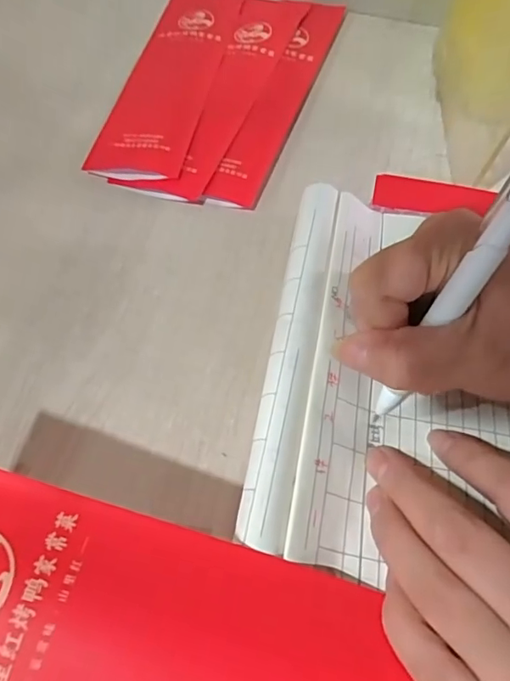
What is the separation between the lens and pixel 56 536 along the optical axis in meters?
0.183

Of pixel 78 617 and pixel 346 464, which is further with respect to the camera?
pixel 346 464

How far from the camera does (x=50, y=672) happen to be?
0.162 m

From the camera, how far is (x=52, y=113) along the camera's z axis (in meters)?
0.405

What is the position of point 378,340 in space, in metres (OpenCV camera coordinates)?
(0.048, 0.000, 0.200)

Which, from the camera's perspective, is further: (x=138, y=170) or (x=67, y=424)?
(x=138, y=170)

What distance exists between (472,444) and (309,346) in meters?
0.079

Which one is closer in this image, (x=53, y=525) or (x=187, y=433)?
(x=53, y=525)

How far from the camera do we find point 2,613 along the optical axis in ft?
0.546

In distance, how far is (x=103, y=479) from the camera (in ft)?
0.882

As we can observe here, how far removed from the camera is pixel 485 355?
0.192 meters

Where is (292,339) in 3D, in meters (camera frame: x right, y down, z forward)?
(0.017, -0.001, 0.238)

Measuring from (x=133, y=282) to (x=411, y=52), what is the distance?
340 mm

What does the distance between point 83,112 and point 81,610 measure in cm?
38.0

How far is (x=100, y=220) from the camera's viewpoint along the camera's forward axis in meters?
0.352

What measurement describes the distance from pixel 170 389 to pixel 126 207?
14.8cm

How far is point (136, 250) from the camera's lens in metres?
0.344

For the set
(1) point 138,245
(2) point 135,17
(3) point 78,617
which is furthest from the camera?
(2) point 135,17

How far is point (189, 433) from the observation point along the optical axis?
28.2 centimetres

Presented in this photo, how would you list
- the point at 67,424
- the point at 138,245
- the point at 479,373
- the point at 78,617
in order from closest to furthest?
the point at 78,617, the point at 479,373, the point at 67,424, the point at 138,245

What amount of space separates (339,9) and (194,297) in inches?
13.69

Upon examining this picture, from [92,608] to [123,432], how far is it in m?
0.115

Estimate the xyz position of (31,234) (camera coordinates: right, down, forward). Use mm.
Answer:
(-154, -73, 341)
